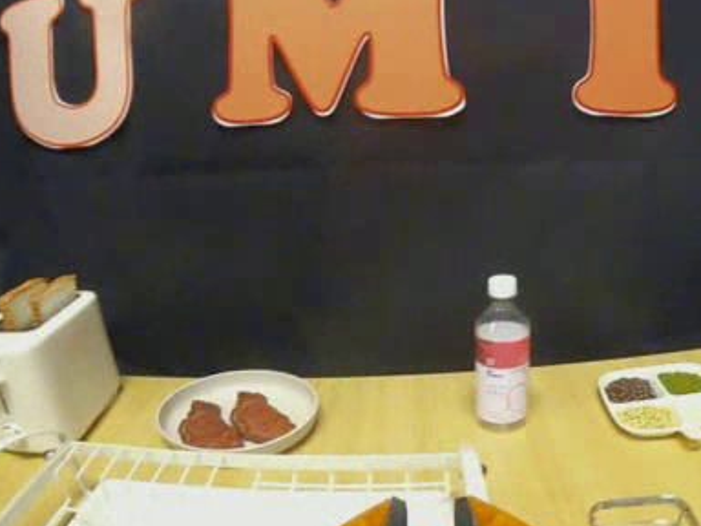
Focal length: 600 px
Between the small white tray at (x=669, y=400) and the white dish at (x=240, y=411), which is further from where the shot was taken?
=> The white dish.
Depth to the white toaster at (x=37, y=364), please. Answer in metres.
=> 0.576 metres.
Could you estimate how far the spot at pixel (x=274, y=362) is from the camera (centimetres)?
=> 88.9 centimetres.
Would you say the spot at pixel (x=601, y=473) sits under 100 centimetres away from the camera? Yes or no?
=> Yes.
